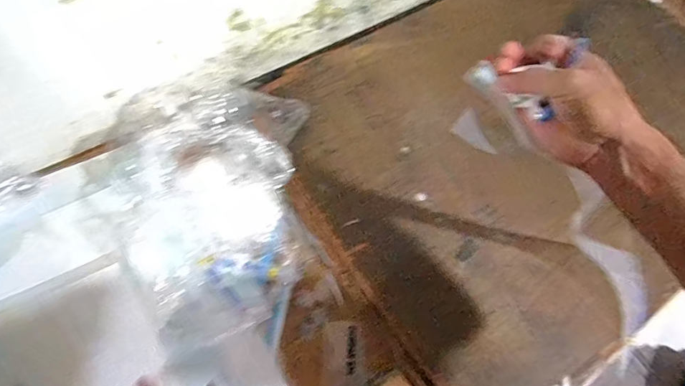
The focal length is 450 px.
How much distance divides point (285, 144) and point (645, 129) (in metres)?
0.470

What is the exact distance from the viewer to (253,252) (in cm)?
64.9

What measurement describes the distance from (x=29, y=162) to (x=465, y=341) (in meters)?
0.665

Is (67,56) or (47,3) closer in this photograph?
(47,3)

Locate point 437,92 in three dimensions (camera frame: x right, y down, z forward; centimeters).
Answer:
(16.1, -16.8, 74.8)

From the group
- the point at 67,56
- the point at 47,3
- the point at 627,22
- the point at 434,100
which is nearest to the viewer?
the point at 47,3

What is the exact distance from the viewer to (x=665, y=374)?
129.2 cm

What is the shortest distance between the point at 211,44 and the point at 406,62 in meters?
0.321

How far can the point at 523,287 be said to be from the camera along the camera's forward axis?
606 mm

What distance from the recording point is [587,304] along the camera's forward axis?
600mm

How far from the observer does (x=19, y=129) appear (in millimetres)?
627

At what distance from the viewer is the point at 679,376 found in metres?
1.277

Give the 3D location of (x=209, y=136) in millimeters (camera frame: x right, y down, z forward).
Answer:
(-200, -85, 683)

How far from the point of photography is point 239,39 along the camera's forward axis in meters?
0.704

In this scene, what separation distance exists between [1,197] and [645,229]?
78.1cm

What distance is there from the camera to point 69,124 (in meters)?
0.661

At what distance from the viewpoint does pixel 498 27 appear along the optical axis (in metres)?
0.785

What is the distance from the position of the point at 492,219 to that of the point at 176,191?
1.540ft

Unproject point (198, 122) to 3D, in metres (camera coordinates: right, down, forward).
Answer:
(-0.216, -0.106, 0.682)

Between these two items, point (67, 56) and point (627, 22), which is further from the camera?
point (627, 22)

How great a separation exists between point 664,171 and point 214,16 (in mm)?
585

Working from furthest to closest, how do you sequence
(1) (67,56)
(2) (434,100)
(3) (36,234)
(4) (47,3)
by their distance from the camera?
1. (2) (434,100)
2. (3) (36,234)
3. (1) (67,56)
4. (4) (47,3)

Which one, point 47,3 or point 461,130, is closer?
point 47,3
